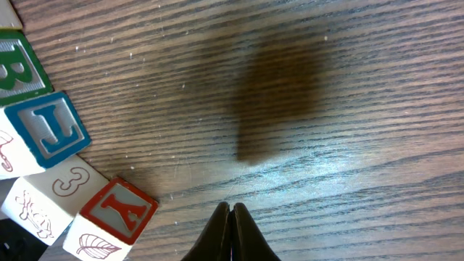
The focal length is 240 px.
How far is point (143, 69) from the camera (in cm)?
10.4
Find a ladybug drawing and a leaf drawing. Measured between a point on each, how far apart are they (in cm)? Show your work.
Ladybug drawing: at (32, 214), depth ~ 11.1 cm
Leaf drawing: at (96, 246), depth ~ 11.1 cm
Gap across the image ~ 3.4 cm
Depth gap = 11.1 - 11.1 = 0.0 cm
Straight-line distance = sqrt(gap across the image**2 + depth gap**2) = sqrt(3.4**2 + 0.0**2) = 3.4 cm
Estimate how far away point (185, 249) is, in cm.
14.5
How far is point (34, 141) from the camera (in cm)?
9.9
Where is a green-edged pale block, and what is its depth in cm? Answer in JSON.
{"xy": [25, 82], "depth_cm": 10.4}
